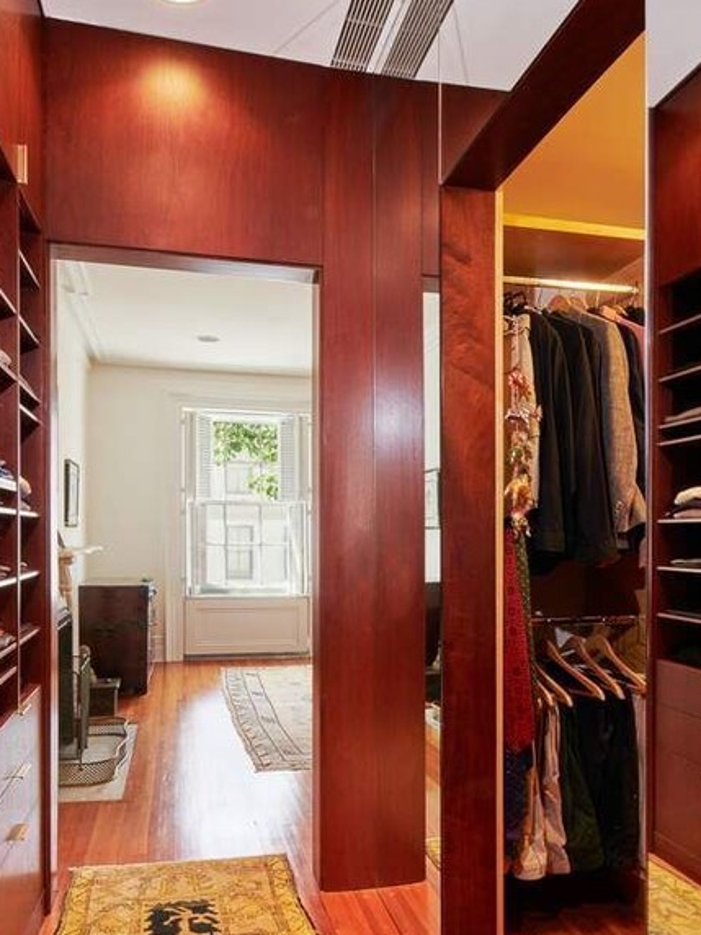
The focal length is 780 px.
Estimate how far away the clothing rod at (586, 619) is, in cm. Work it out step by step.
Edges: (533, 619), (635, 622)
Actual span ≈ 26.1 cm
Span in pixels = √((635 - 533)² + (622 - 619)²) = 102 px
Distance = focal length · actual span / span in pixels = 780 · 26.1 / 102 = 199.6 cm
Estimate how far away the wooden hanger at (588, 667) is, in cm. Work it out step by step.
Edges: (559, 634), (627, 697)
Actual span ≈ 22.8 cm
Span in pixels = √((627 - 559)² + (697 - 634)²) = 93 px
Distance = focal length · actual span / span in pixels = 780 · 22.8 / 93 = 191.2 cm
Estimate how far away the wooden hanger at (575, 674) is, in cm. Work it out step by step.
Edges: (545, 641), (603, 701)
Actual span ≈ 21.4 cm
Span in pixels = √((603 - 545)² + (701 - 641)²) = 83 px
Distance = focal length · actual span / span in pixels = 780 · 21.4 / 83 = 201.1 cm
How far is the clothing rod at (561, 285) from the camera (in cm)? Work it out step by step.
Edges: (503, 282), (637, 289)
Actual span ≈ 28.5 cm
Span in pixels = √((637 - 503)² + (289 - 282)²) = 134 px
Distance = focal length · actual span / span in pixels = 780 · 28.5 / 134 = 165.9 cm
